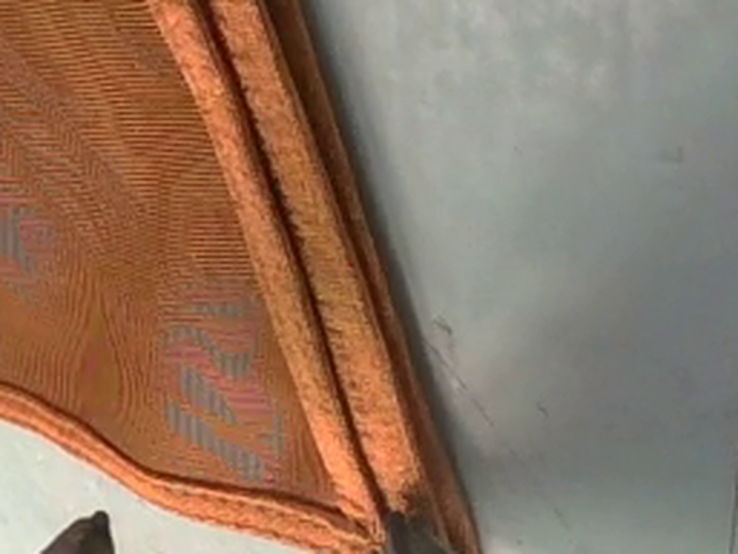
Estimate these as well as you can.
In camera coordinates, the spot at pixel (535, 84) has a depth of 10.2 centimetres.
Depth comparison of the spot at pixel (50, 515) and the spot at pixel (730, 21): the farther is the spot at pixel (50, 515).
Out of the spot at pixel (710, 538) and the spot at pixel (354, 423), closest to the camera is the spot at pixel (710, 538).
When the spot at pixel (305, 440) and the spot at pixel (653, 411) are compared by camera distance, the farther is the spot at pixel (305, 440).
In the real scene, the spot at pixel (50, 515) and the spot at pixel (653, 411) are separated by 19.0 centimetres, point to point.
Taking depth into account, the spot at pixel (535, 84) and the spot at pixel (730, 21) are 1.8 centimetres apart.
